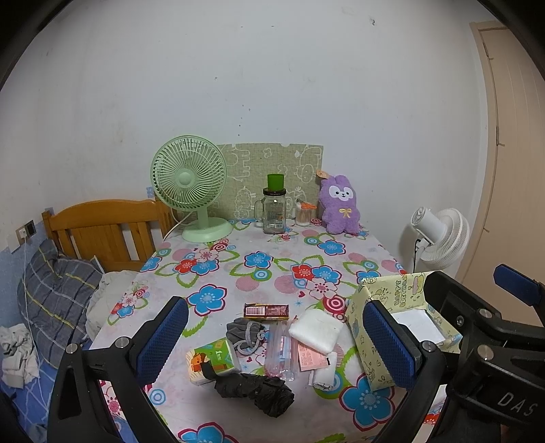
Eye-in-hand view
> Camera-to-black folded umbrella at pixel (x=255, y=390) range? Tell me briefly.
Looks like 203 mm.
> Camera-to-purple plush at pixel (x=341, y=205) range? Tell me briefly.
Looks like 672 mm.
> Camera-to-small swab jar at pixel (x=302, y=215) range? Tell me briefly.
Looks like 727 mm.
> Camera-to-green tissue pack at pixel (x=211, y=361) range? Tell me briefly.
Looks like 242 mm.
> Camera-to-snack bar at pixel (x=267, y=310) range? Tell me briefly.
Looks like 322 mm.
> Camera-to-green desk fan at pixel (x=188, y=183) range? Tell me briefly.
Looks like 501 mm.
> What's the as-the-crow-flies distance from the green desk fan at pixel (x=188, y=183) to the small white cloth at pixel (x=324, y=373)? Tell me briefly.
It's about 510 mm.
